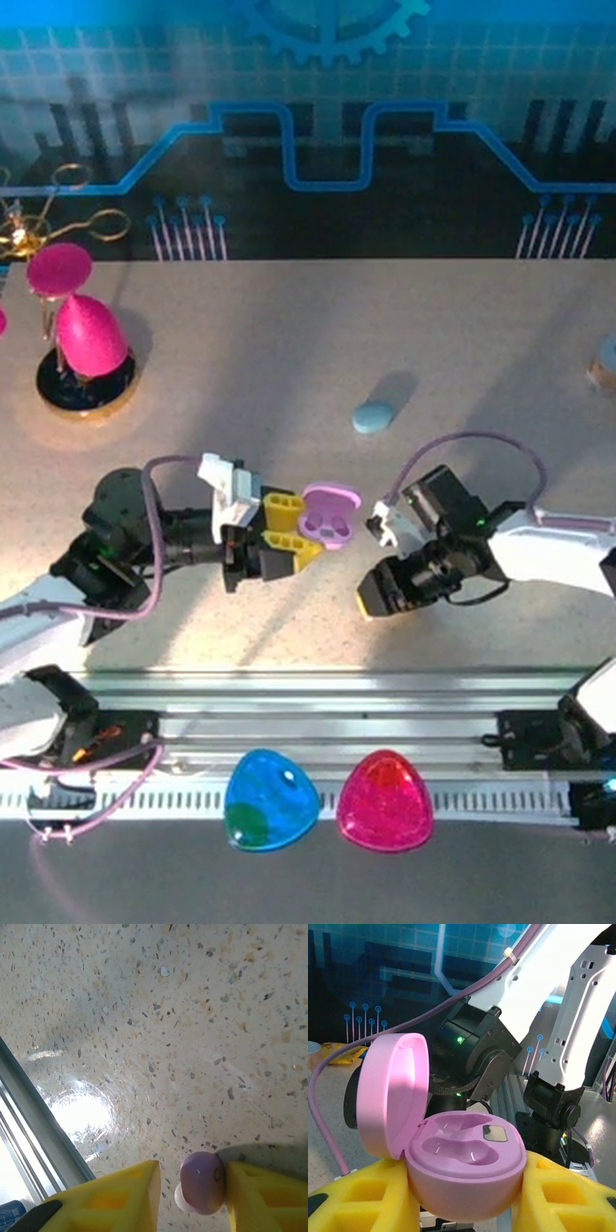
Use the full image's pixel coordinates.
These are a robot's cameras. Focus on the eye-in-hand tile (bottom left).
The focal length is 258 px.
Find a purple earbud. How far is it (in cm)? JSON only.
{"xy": [202, 1182], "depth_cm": 8.8}
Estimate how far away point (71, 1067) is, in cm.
15.3
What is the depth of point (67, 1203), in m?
0.062
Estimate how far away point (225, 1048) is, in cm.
8.5
